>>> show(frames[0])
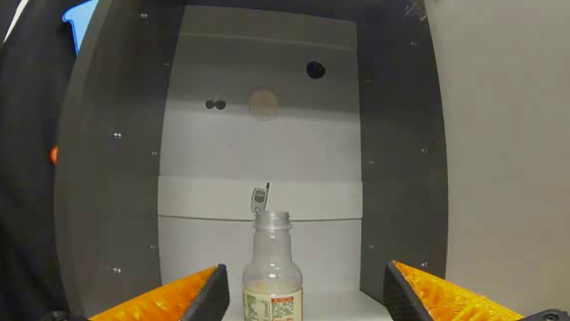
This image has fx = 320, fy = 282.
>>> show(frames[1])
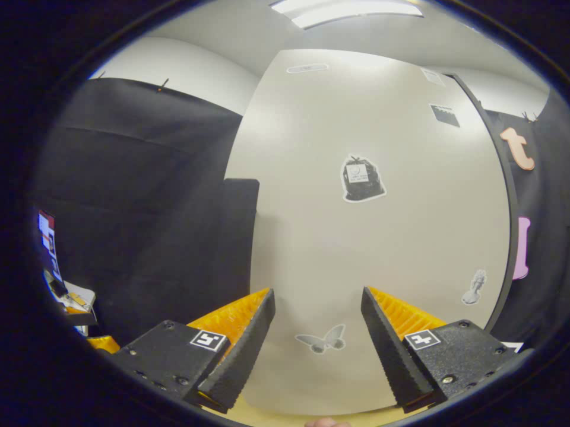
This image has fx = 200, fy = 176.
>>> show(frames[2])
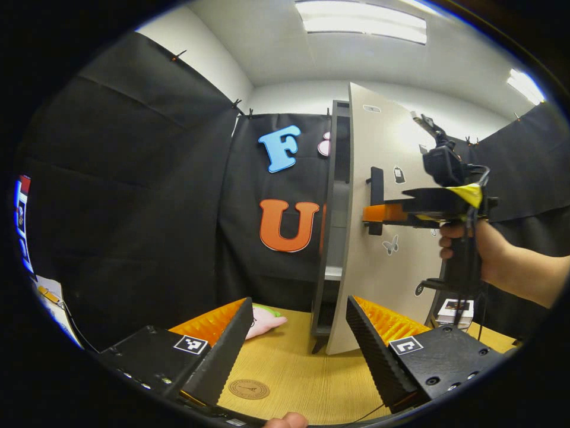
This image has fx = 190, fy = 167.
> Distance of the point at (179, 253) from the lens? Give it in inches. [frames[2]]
32.2 inches, roughly.
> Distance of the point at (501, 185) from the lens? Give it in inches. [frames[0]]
Its depth is about 7.9 inches.
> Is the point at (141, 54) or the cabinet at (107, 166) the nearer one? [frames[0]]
The cabinet at (107, 166) is in front.
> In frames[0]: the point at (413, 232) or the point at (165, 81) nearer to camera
Looks like the point at (413, 232).
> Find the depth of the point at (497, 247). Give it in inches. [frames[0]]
It's about 7.8 inches away.
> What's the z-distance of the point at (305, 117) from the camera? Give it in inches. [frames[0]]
Maybe 20.6 inches.
